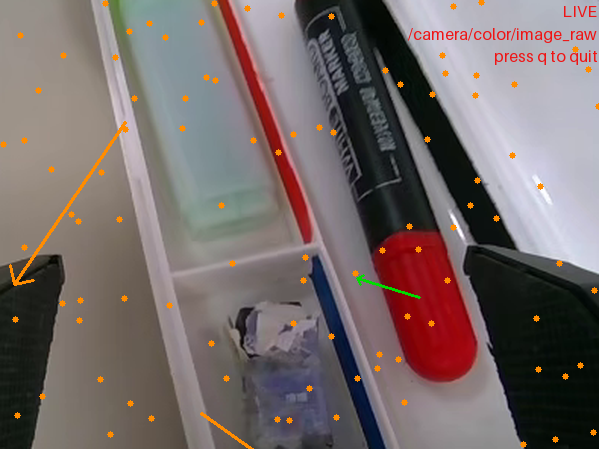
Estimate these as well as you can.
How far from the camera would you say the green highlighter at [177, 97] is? That's 15.6 cm.
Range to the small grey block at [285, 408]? The depth is 12.1 cm.
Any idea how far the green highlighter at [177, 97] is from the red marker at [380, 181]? Estimated: 5.7 cm.
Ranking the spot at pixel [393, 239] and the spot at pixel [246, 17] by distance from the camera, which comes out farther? That would be the spot at pixel [246, 17].
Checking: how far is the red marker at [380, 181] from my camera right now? It's about 15.0 cm away.
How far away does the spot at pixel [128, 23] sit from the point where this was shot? It's 16.6 cm away.
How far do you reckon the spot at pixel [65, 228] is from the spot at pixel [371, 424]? My estimate is 8.7 cm.
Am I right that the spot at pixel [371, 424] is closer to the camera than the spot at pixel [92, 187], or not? Yes.
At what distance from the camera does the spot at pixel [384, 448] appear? 12.6 cm.
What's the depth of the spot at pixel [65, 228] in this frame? Its depth is about 14.6 cm.
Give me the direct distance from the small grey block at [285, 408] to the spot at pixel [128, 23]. I'd say 11.5 cm.
